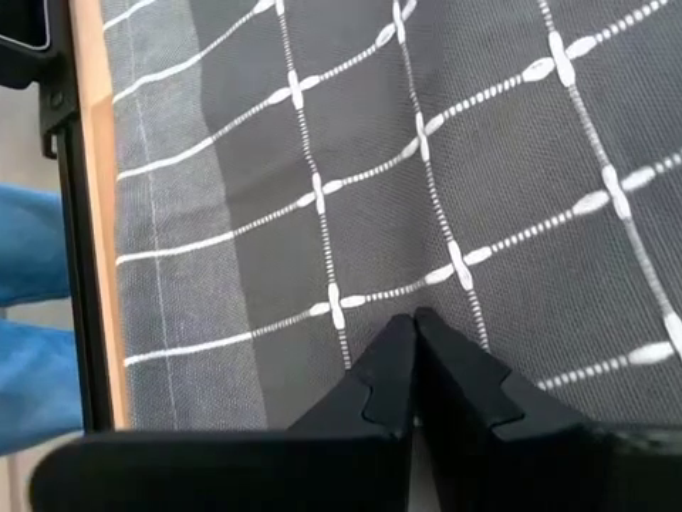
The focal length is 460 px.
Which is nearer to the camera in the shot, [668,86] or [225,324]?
[668,86]

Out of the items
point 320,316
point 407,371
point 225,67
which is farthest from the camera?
point 225,67

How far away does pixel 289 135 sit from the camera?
131mm

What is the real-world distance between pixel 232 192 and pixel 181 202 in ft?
0.077

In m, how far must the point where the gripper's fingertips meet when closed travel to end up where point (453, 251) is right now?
0.022

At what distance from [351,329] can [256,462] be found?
8.3 cm

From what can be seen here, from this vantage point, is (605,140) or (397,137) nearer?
(605,140)

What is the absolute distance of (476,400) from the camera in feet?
0.207

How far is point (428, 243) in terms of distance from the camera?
0.342 feet

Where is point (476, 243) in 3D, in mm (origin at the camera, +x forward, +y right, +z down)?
(97, 29, -3)

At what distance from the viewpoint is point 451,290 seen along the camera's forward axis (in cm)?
10.0

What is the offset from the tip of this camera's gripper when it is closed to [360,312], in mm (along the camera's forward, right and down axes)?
(7, -14, -5)

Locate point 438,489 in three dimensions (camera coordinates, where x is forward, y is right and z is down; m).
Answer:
(0.087, 0.019, 0.045)

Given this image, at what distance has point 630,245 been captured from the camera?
81 mm

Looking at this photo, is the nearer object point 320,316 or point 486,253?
point 486,253

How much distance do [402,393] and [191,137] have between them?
12.3cm

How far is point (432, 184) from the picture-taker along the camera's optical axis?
0.341 ft

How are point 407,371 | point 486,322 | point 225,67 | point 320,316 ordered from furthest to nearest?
1. point 225,67
2. point 320,316
3. point 486,322
4. point 407,371

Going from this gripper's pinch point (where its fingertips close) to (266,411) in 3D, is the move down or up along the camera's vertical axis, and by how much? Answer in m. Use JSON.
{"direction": "down", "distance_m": 0.025}

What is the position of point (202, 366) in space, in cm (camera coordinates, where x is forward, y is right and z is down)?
(14.4, -4.2, 3.4)

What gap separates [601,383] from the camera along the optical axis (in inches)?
3.26

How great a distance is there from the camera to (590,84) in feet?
0.281

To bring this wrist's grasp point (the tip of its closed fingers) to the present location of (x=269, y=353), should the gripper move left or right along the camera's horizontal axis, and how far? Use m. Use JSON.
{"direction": "left", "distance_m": 0.039}

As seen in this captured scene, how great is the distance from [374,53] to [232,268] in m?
0.073

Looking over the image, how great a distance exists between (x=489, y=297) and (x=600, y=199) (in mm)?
29

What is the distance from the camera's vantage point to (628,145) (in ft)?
0.267

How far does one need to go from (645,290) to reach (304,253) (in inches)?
3.17
